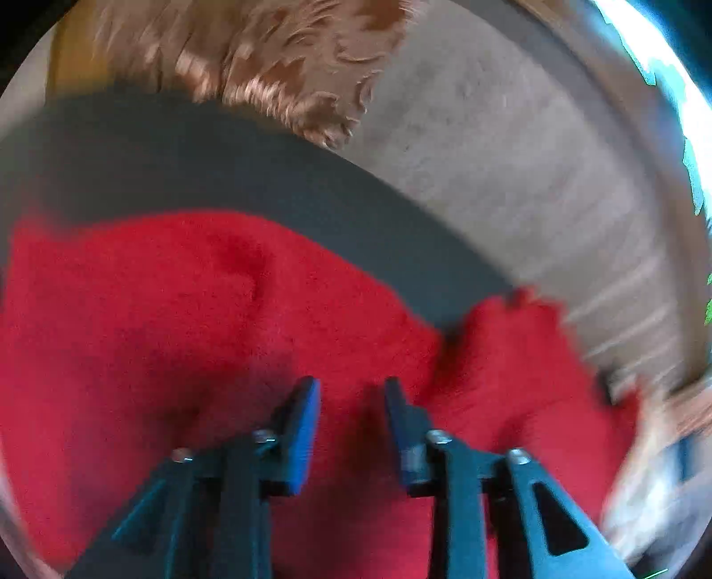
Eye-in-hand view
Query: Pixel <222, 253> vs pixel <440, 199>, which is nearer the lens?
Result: pixel <222, 253>
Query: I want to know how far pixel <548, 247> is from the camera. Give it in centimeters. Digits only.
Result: 38.6
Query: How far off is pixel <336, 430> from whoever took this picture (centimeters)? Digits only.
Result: 12.8
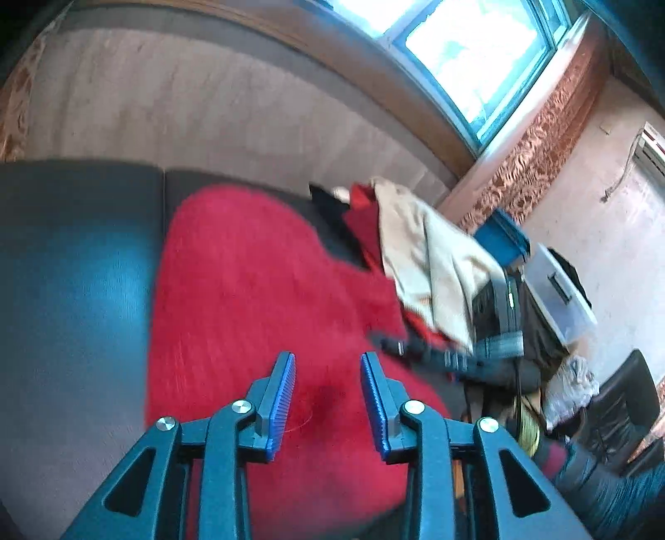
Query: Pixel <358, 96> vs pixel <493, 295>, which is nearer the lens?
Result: pixel <493, 295>
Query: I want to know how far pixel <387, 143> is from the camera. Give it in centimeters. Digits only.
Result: 67.0
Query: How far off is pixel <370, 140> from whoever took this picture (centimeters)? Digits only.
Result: 64.3
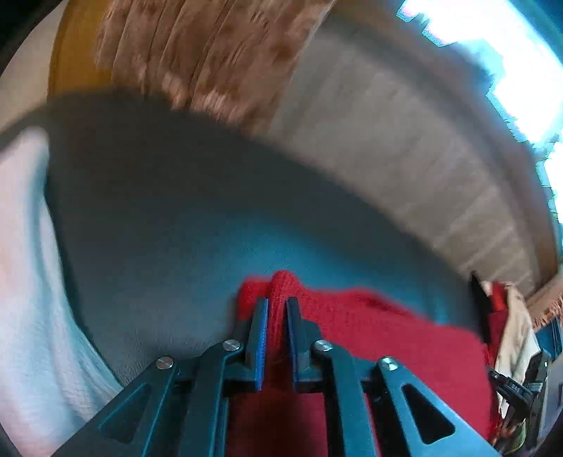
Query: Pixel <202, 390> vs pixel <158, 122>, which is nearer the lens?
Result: pixel <202, 390>
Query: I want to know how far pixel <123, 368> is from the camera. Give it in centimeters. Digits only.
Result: 9.5
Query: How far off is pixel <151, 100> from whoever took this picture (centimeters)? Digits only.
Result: 30.6
